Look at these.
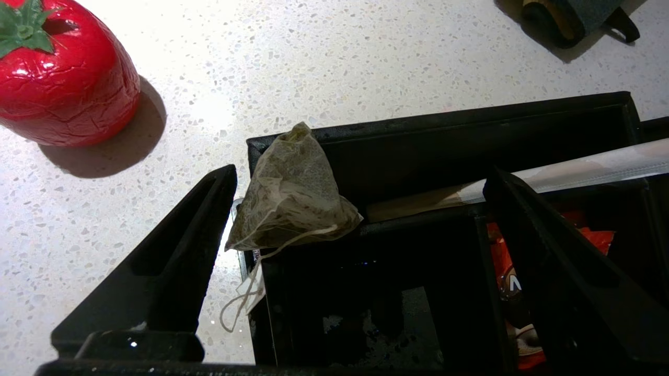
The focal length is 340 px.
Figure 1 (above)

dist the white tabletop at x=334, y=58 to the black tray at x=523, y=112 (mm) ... 154
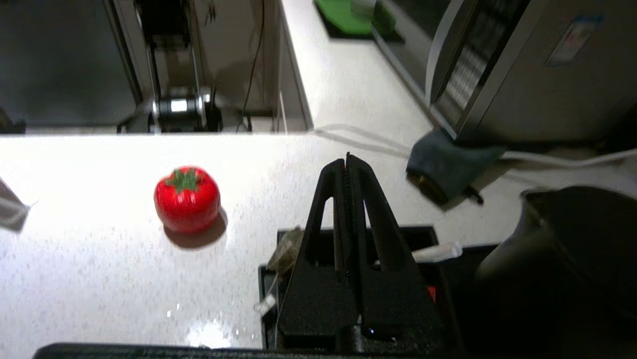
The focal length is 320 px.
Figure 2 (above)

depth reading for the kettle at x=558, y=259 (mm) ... 227
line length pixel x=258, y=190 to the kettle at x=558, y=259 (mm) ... 354
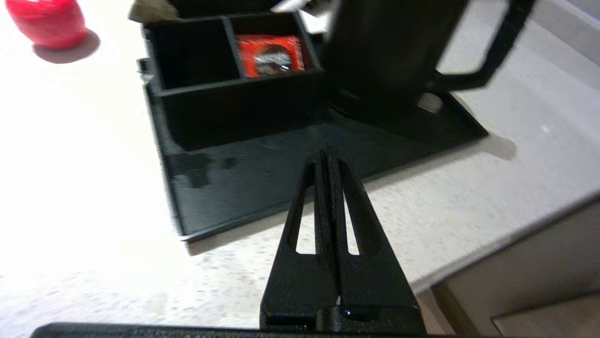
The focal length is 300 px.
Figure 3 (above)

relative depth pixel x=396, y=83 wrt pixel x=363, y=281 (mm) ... 247
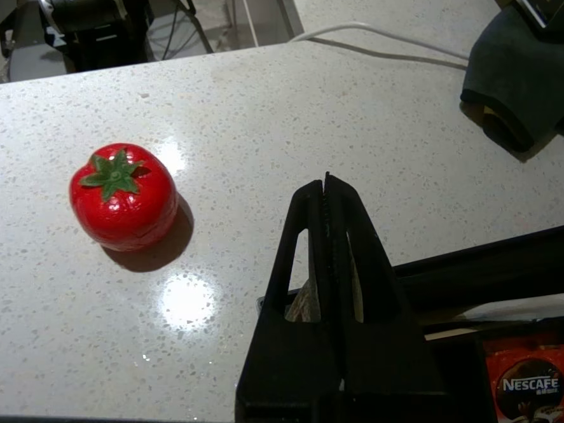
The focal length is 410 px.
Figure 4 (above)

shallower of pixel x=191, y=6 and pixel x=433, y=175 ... pixel x=433, y=175
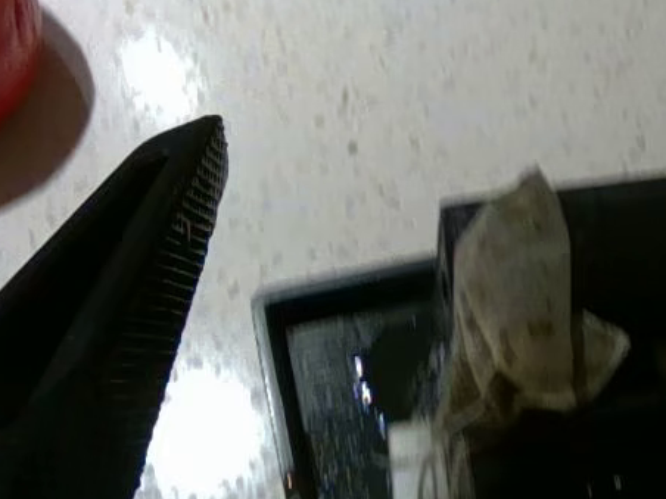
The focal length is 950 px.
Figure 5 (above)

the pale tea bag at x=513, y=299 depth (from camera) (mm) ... 137
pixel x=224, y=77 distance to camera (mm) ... 293
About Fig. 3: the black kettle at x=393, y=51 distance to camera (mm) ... 295
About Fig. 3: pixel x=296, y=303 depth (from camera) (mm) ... 72
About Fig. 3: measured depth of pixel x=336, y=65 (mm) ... 334
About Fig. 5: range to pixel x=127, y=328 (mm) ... 94
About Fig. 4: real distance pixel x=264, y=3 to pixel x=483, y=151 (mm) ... 563
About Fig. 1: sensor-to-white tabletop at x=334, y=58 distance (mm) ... 251
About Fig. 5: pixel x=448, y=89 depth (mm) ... 285
